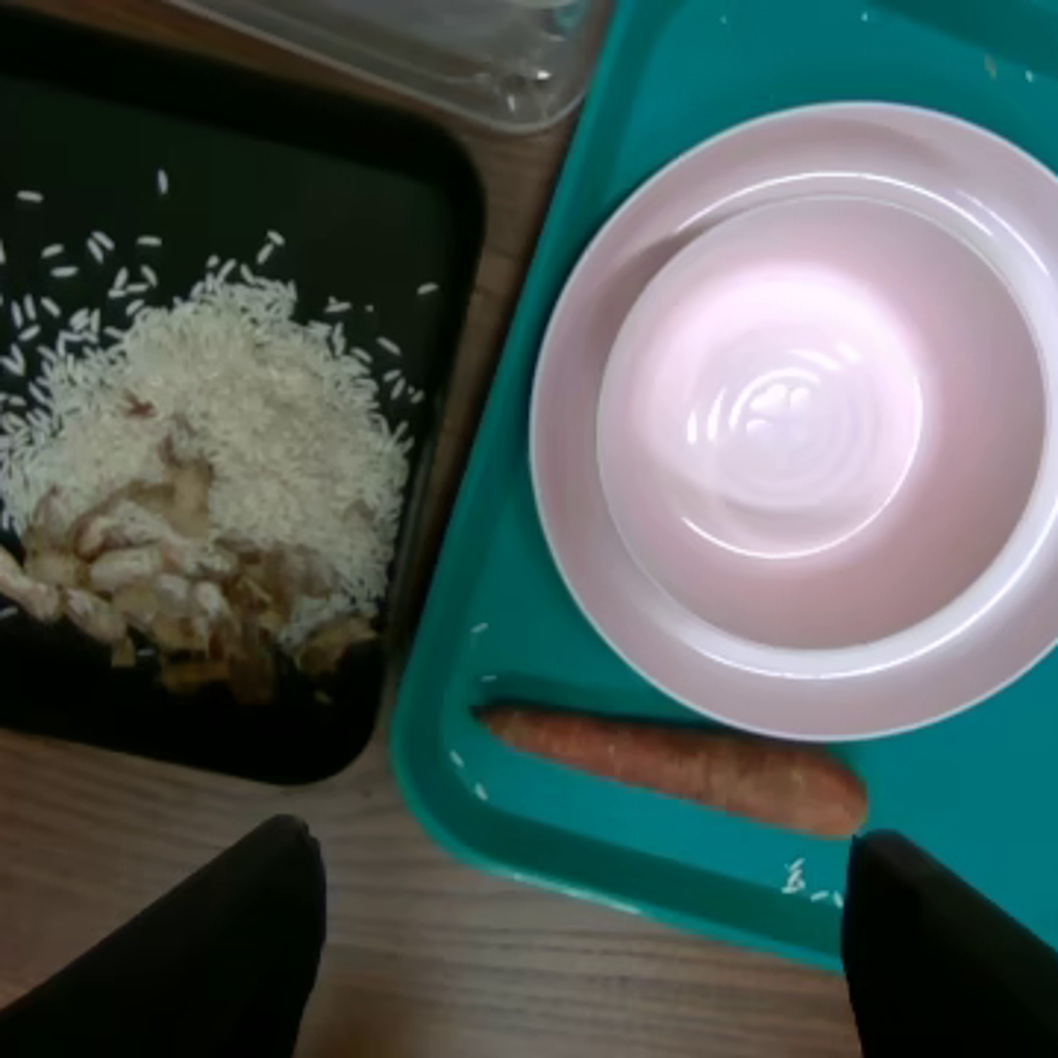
Do you know how wide the carrot is?
0.022 metres
Longest side of the carrot — how long?
0.120 metres
Could you estimate how far the black tray is from the camera?
0.270 metres
